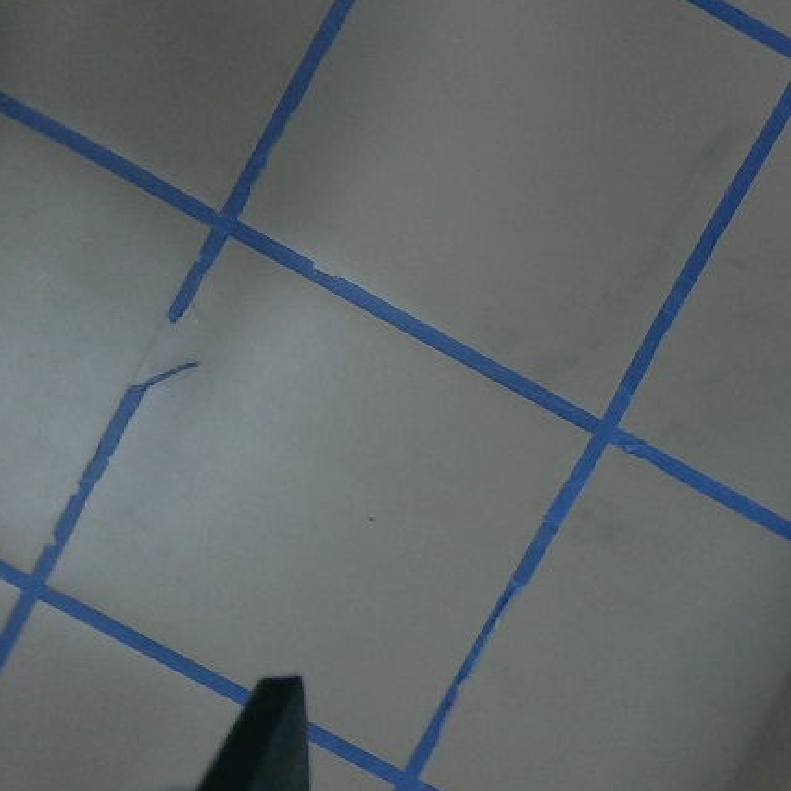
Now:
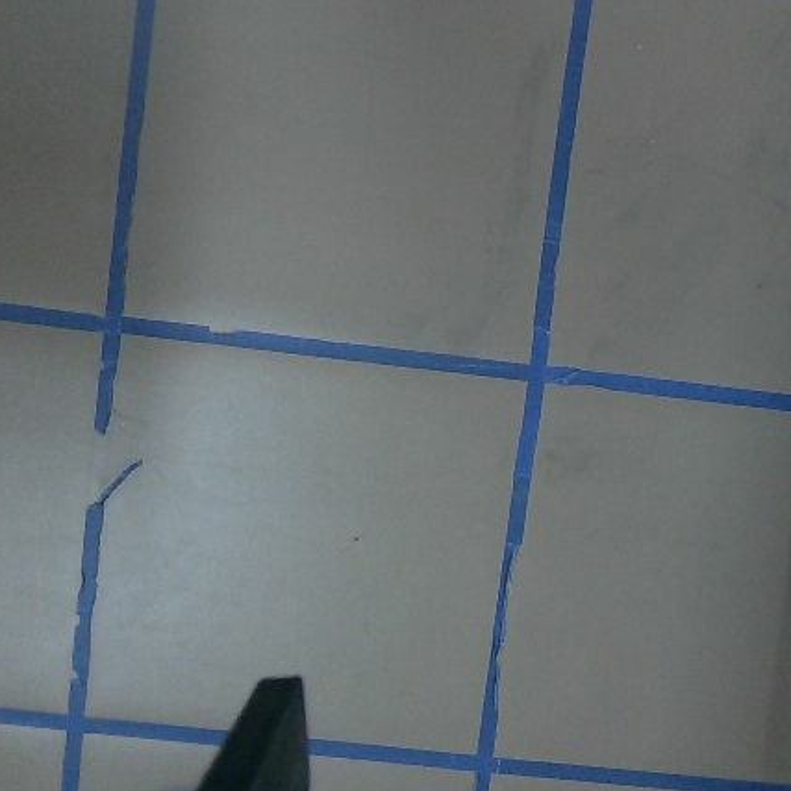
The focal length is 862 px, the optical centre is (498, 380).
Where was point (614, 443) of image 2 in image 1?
[650, 525]
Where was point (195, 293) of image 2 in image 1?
[314, 226]
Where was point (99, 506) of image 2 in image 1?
[140, 390]
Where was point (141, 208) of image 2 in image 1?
[297, 127]
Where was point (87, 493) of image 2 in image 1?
[135, 373]
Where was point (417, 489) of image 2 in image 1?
[447, 495]
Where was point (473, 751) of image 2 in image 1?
[401, 765]
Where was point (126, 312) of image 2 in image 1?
[242, 217]
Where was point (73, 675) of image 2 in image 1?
[50, 539]
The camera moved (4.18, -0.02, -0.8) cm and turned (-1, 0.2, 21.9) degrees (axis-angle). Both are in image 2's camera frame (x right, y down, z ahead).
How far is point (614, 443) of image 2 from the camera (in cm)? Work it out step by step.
Match in image 1: (650, 525)
Lens distortion: small
Corrected for the turn = (650, 525) rotated by (1, -0.2, -21.9) degrees = (687, 444)
Shift in x = 687 − 614 = 73 px
Pixels from centre = 687 − 498 = 189 px
Depth = (focal length × move right − pixels from centre × move ahead) / shift = (862 × 4.18 − 189 × (-0.8)) / 73 = (3603.16 − (-151.2)) / 73 = 3754.36 / 73 = 51.4 cm
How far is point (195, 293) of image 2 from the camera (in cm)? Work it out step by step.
Match in image 1: (314, 226)
Lens distortion: small
Corrected for the turn = (314, 226) rotated by (1, -0.2, -21.9) degrees = (263, 291)
Shift in x = 263 − 195 = 68 px
Pixels from centre = 263 − 498 = -235 px
Depth = (focal length × move right − pixels from centre × move ahead) / shift = (862 × 4.18 − (-235) × (-0.8)) / 68 = (3603.16 − 188) / 68 = 3415.16 / 68 = 50.2 cm
